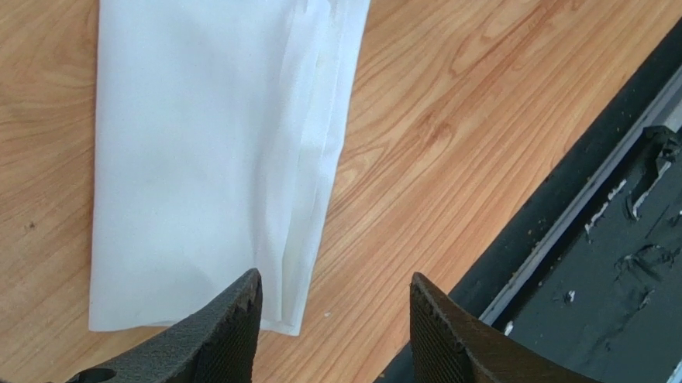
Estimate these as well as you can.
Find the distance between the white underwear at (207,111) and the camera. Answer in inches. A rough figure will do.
7 inches
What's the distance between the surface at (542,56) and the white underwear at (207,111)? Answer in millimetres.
166 millimetres
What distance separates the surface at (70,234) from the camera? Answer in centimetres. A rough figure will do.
16 centimetres
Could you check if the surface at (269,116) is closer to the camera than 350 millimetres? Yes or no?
Yes
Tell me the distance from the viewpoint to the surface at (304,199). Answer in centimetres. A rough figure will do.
20 centimetres
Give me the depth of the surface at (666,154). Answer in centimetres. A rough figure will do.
29 centimetres
